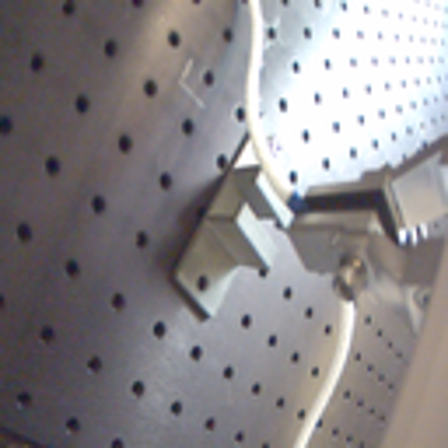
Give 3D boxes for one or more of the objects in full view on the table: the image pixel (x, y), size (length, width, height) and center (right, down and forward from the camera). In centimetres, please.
- gray metal bracket: [232, 236], [6.5, 3.4, 2.9], [0.9, 0.5, 18.5] cm

